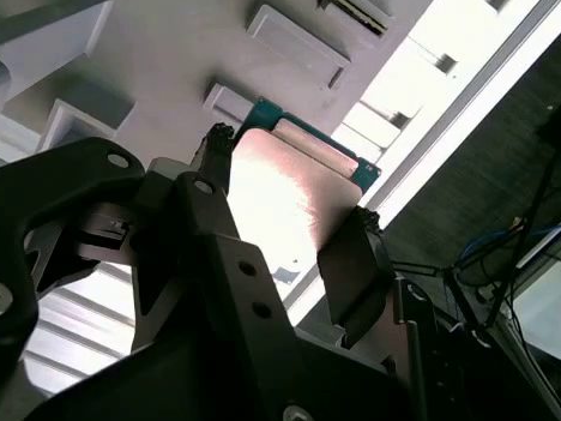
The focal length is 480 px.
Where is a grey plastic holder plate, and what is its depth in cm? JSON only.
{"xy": [271, 28], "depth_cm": 24.3}
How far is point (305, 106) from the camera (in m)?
0.274
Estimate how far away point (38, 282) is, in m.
0.094
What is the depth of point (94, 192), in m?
0.095
